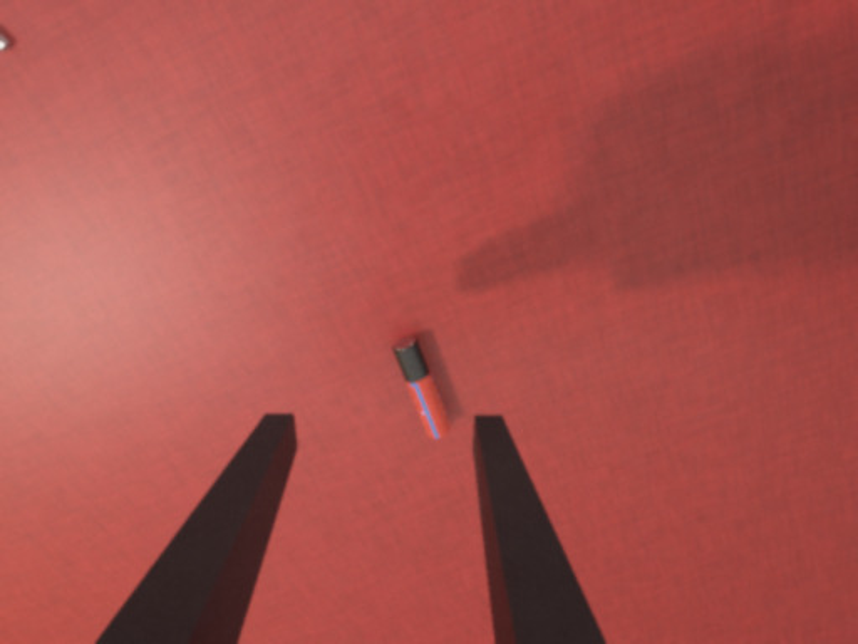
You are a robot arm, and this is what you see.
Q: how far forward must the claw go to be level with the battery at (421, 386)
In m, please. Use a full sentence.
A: Depth-wise, along the approach, the battery at (421, 386) lies in front of the fingers by 0.057 meters.
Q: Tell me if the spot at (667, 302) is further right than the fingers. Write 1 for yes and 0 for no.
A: 1
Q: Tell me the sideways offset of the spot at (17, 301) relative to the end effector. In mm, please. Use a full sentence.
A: Centering the tool tip on the spot at (17, 301) calls for a sideways translation of 143 millimeters to the left.
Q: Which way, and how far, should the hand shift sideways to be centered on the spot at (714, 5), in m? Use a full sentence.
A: Compared with the fingertips, the spot at (714, 5) sits off to the side by 0.105 meters to the right.
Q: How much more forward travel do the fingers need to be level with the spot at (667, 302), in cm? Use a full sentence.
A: Moving straight along its axis, the tool tip reaches the level of the spot at (667, 302) after 7.1 centimeters.
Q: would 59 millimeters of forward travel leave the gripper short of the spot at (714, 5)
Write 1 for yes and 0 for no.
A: 1
